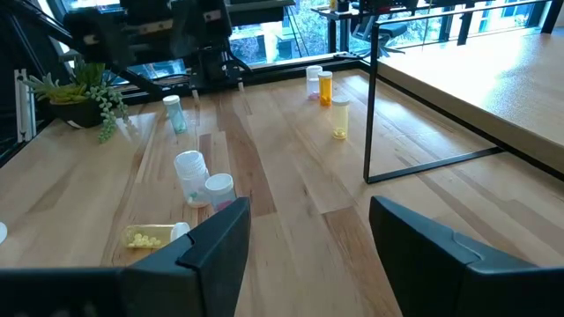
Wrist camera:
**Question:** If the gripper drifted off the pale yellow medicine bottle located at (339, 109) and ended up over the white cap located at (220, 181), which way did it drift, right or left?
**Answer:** left

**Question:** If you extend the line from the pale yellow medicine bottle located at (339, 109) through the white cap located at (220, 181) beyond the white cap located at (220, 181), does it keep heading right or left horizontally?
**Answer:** left

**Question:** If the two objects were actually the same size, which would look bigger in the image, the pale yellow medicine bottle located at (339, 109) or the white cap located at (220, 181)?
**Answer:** the white cap

